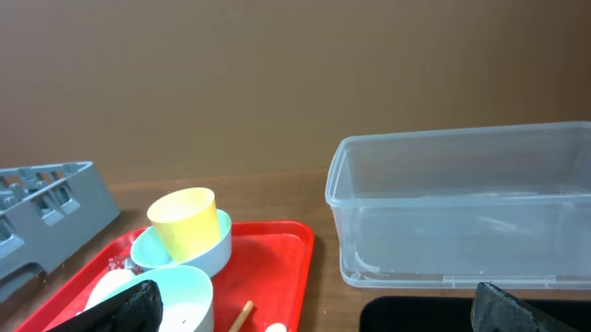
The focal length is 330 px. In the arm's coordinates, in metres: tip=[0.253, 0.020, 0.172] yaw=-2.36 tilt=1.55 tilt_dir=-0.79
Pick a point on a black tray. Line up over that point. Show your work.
Black tray: at (413, 327)
Going straight down, the gripper lands: below the picture
Offset right in the picture ~ 0.060 m
Offset up in the picture ~ 0.122 m
Picture right, in the arm's axes = (cos(yaw), sin(yaw)) = (cos(-2.36), sin(-2.36)) = (-0.710, -0.704)
Picture up, in the arm's axes = (-sin(yaw), cos(yaw)) = (0.704, -0.710)
Move = offset right * picture right + offset up * picture up = 0.060 * (-0.710, -0.704) + 0.122 * (0.704, -0.710) = (0.043, -0.129) m
Goal = tip + move = (0.253, 0.020) + (0.043, -0.129) = (0.296, -0.109) m
Distance to move = sqrt(0.043**2 + (-0.129)**2) = 0.136 m
Already lined up (within 0.02 m)? 0.136 >= 0.02, so no
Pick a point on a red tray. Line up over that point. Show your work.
Red tray: at (263, 277)
Going straight down, the gripper lands: below the picture
Offset right in the picture ~ -0.086 m
Offset up in the picture ~ 0.217 m
Picture right, in the arm's axes = (cos(yaw), sin(yaw)) = (cos(-2.36), sin(-2.36)) = (-0.710, -0.704)
Picture up, in the arm's axes = (-sin(yaw), cos(yaw)) = (0.704, -0.710)
Move = offset right * picture right + offset up * picture up = -0.086 * (-0.710, -0.704) + 0.217 * (0.704, -0.710) = (0.214, -0.094) m
Goal = tip + move = (0.253, 0.020) + (0.214, -0.094) = (0.467, -0.074) m
Distance to move = sqrt(0.214**2 + (-0.094)**2) = 0.234 m
Already lined up (within 0.02 m)? 0.234 >= 0.02, so no
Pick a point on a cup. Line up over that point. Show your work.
Cup: at (183, 213)
Going straight down, the gripper lands: below the picture
Offset right in the picture ~ -0.166 m
Offset up in the picture ~ 0.242 m
Picture right, in the arm's axes = (cos(yaw), sin(yaw)) = (cos(-2.36), sin(-2.36)) = (-0.710, -0.704)
Picture up, in the arm's axes = (-sin(yaw), cos(yaw)) = (0.704, -0.710)
Move = offset right * picture right + offset up * picture up = -0.166 * (-0.710, -0.704) + 0.242 * (0.704, -0.710) = (0.288, -0.055) m
Goal = tip + move = (0.253, 0.020) + (0.288, -0.055) = (0.541, -0.035) m
Distance to move = sqrt(0.288**2 + (-0.055)**2) = 0.293 m
Already lined up (within 0.02 m)? 0.293 >= 0.02, so no
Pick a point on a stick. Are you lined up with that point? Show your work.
Stick: at (247, 308)
Going straight down, the gripper lands: below the picture
Offset right in the picture ~ -0.093 m
Offset up in the picture ~ 0.166 m
Picture right, in the arm's axes = (cos(yaw), sin(yaw)) = (cos(-2.36), sin(-2.36)) = (-0.710, -0.704)
Picture up, in the arm's axes = (-sin(yaw), cos(yaw)) = (0.704, -0.710)
Move = offset right * picture right + offset up * picture up = -0.093 * (-0.710, -0.704) + 0.166 * (0.704, -0.710) = (0.183, -0.052) m
Goal = tip + move = (0.253, 0.020) + (0.183, -0.052) = (0.436, -0.032) m
Distance to move = sqrt(0.183**2 + (-0.052)**2) = 0.190 m
Lined up (within 0.02 m)? 0.190 >= 0.02, so no
